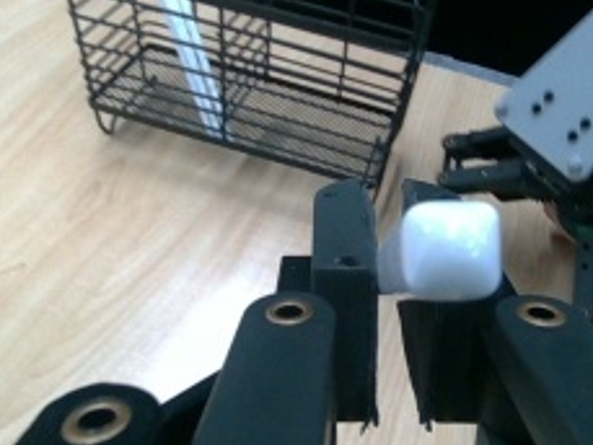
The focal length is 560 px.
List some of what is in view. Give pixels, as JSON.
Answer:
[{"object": "white stick", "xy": [441, 249]}]

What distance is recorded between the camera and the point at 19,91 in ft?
1.453

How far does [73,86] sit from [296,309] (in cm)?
42.8

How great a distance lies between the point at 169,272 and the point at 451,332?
0.905ft

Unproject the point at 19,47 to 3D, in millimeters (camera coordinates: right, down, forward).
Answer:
(-224, -142, 482)

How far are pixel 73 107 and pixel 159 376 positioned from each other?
236mm

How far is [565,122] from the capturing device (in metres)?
0.246

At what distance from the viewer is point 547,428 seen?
0.058 metres

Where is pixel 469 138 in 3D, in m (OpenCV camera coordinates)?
(0.104, -0.050, 0.328)

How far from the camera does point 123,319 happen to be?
0.315 m

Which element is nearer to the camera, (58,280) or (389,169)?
(58,280)

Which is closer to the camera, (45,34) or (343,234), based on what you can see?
(343,234)

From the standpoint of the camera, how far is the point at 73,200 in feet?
1.221

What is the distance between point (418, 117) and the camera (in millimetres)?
452

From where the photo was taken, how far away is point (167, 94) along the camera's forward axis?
44.5 centimetres

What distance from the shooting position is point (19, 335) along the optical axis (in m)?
0.306

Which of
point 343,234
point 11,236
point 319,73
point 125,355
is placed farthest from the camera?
point 319,73
